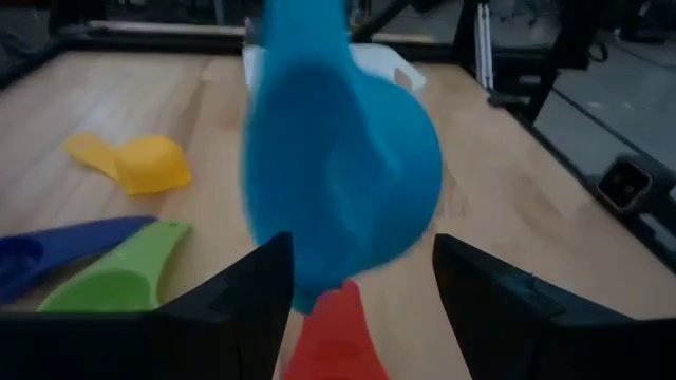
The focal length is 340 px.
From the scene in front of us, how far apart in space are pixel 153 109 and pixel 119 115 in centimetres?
3.9

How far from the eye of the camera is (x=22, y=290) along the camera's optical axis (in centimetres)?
22.6

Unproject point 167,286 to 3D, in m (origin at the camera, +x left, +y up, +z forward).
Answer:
(0.122, -0.066, 0.240)

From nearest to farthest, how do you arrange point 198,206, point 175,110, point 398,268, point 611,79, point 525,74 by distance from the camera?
1. point 398,268
2. point 198,206
3. point 175,110
4. point 525,74
5. point 611,79

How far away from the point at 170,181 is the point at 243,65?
327mm

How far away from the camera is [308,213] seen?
0.393 feet

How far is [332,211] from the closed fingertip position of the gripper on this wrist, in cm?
2.0

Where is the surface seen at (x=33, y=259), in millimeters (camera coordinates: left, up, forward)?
(217, -46, 239)

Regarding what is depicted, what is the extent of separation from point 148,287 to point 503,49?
29.45 inches

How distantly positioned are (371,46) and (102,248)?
37.3 cm

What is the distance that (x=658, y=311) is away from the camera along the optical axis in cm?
25.8

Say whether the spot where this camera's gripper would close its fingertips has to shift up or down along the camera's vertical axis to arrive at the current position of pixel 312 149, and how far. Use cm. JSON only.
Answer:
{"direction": "up", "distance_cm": 3.4}

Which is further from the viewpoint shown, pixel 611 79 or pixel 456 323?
pixel 611 79

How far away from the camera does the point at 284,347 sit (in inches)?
8.42

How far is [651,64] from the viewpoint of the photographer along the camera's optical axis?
374.1 cm

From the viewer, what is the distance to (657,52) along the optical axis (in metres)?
4.181

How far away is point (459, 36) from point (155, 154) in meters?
0.582

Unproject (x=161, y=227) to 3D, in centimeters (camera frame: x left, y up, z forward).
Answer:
(14.2, -2.7, 26.9)

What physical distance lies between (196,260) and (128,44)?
0.507 m

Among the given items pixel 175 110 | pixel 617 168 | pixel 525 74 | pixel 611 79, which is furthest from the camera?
pixel 611 79

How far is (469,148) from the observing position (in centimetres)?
42.4

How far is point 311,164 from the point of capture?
0.117m

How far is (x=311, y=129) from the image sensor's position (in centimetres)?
11.2

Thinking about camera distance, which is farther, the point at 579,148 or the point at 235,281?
the point at 579,148

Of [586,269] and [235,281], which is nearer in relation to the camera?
[235,281]

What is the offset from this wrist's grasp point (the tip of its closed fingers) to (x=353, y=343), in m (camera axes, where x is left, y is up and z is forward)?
(0.004, -0.053, 0.054)

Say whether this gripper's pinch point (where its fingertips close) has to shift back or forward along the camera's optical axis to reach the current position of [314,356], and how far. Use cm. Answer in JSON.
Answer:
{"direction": "forward", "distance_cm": 4.9}
